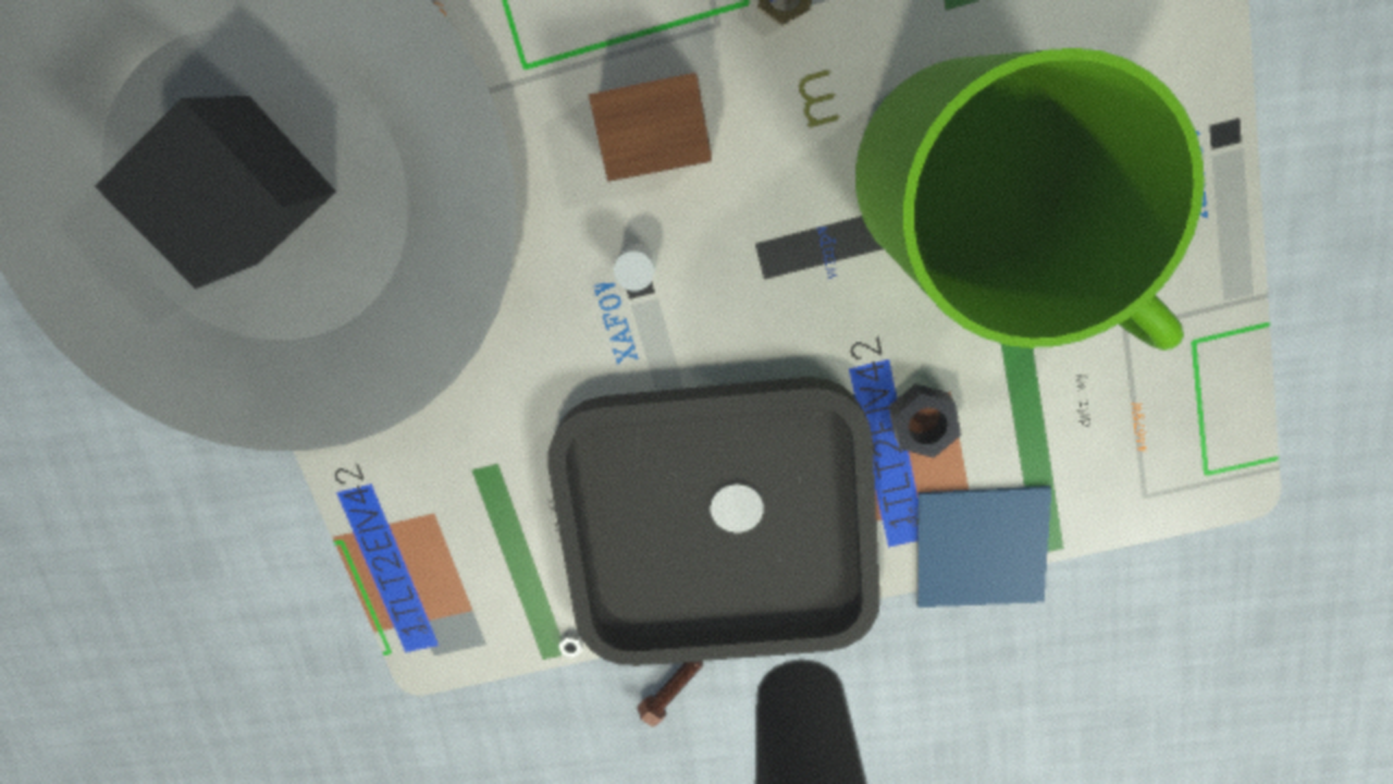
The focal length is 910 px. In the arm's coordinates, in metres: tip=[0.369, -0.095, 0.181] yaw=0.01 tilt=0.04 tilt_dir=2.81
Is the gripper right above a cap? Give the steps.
Cap: pixel (636, 266)
Where the gripper would land: (627, 263)
Gap right in the image ≈ 0.004 m
Gap up in the image ≈ -0.001 m
Image right, in the arm's axes = (cos(yaw), sin(yaw)) = (cos(0.01), sin(0.01)) = (1.000, 0.010)
Image up, in the arm's axes = (-sin(yaw), cos(yaw)) = (-0.010, 1.000)
Move = gap right × image right + gap up × image up = 0.004 × (1.000, 0.010) + (-0.001) × (-0.010, 1.000) = (0.004, -0.001) m
Goal = tip + move = (0.369, -0.095) + (0.004, -0.001) = (0.373, -0.096) m
Distance to move = √(0.004² + (-0.001)²) = 0.004 m
Lined up (within 0.02 m)? 0.004 < 0.02, so yes
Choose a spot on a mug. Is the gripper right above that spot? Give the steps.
Mug: pixel (1037, 192)
Where the gripper would land: (627, 263)
Gap right in the image ≈ 0.159 m
Gap up in the image ≈ 0.025 m
Image right, in the arm's axes = (cos(yaw), sin(yaw)) = (cos(0.01), sin(0.01)) = (1.000, 0.010)
Image up, in the arm's axes = (-sin(yaw), cos(yaw)) = (-0.010, 1.000)
Move = gap right × image right + gap up × image up = 0.159 × (1.000, 0.010) + 0.025 × (-0.010, 1.000) = (0.159, 0.027) m
Goal = tip + move = (0.369, -0.095) + (0.159, 0.027) = (0.528, -0.068) m
Distance to move = √(0.159² + 0.027²) = 0.161 m
Lined up (within 0.02 m)? 0.161 ≥ 0.02, so no
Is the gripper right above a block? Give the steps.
Block: pixel (651, 127)
Where the gripper would land: (627, 263)
Gap right in the image ≈ 0.012 m
Gap up in the image ≈ 0.052 m
Image right, in the arm's axes = (cos(yaw), sin(yaw)) = (cos(0.01), sin(0.01)) = (1.000, 0.010)
Image up, in the arm's axes = (-sin(yaw), cos(yaw)) = (-0.010, 1.000)
Move = gap right × image right + gap up × image up = 0.012 × (1.000, 0.010) + 0.052 × (-0.010, 1.000) = (0.011, 0.052) m
Goal = tip + move = (0.369, -0.095) + (0.011, 0.052) = (0.380, -0.043) m
Distance to move = √(0.011² + 0.052²) = 0.053 m
Lined up (within 0.02 m)? 0.053 ≥ 0.02, so no
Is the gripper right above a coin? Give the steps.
Coin: pixel (736, 508)
Where the gripper would land: (627, 263)
Gap right in the image ≈ 0.044 m
Gap up in the image ≈ -0.111 m
Image right, in the arm's axes = (cos(yaw), sin(yaw)) = (cos(0.01), sin(0.01)) = (1.000, 0.010)
Image up, in the arm's axes = (-sin(yaw), cos(yaw)) = (-0.010, 1.000)
Move = gap right × image right + gap up × image up = 0.044 × (1.000, 0.010) + (-0.111) × (-0.010, 1.000) = (0.045, -0.111) m
Goal = tip + move = (0.369, -0.095) + (0.045, -0.111) = (0.414, -0.206) m
Distance to move = √(0.045² + (-0.111)²) = 0.120 m
Lined up (within 0.02 m)? 0.120 ≥ 0.02, so no
